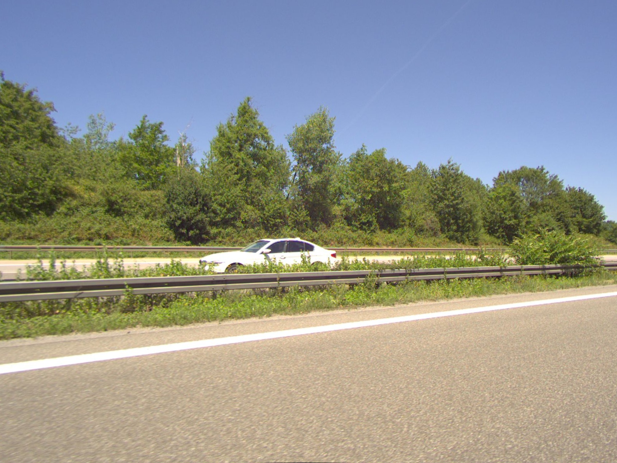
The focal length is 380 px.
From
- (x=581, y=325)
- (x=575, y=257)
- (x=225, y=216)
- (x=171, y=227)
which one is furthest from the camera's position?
(x=225, y=216)

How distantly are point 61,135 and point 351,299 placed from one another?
3188 centimetres

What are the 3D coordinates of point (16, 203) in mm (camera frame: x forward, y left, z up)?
(24461, 18868, 1766)

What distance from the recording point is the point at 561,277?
43.5 ft

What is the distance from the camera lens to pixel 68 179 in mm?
26600

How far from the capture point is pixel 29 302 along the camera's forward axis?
6248 mm

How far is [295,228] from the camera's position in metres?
34.7

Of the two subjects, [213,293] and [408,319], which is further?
[213,293]

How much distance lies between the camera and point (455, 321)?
676 cm

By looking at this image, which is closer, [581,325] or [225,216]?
[581,325]

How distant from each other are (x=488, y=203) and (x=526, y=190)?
15.3 meters

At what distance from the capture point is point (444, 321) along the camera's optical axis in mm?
6655

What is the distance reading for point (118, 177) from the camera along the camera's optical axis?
31351 millimetres

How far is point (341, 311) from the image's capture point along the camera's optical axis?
733cm

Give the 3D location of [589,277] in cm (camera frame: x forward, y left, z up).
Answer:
(1379, -1019, -163)

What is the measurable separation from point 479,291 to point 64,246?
2181 centimetres

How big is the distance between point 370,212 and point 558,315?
32346 mm

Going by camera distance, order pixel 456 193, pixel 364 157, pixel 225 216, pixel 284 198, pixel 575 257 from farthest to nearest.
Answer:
pixel 456 193, pixel 364 157, pixel 284 198, pixel 225 216, pixel 575 257

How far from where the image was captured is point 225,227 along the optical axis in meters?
31.0

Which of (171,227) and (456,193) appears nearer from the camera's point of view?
(171,227)

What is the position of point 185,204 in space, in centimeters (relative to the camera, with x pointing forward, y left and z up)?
(2899, 943, 201)

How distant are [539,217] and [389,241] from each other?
2863cm

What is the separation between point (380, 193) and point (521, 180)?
30.2m
